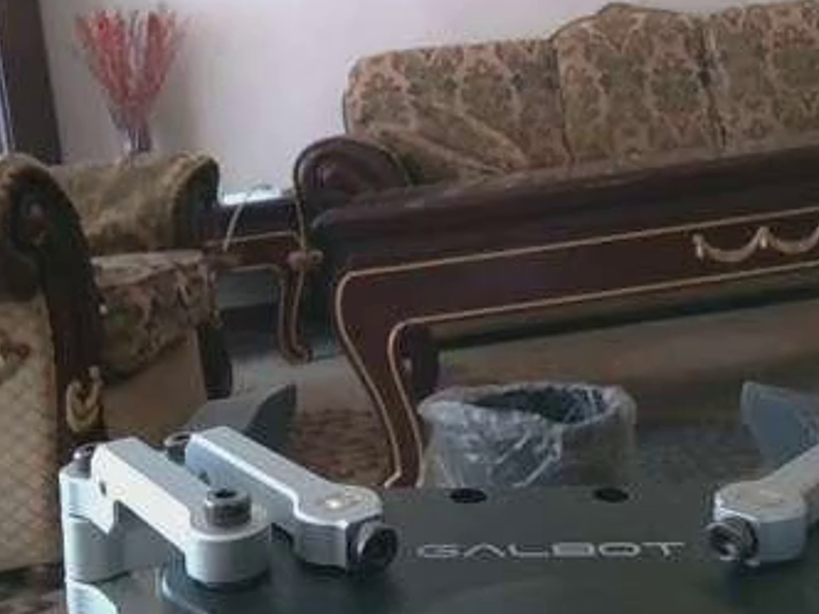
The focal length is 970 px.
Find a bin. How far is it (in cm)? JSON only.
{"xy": [529, 432], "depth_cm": 106.5}
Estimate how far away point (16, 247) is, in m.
1.37
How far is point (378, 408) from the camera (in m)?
1.58
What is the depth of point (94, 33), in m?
3.40
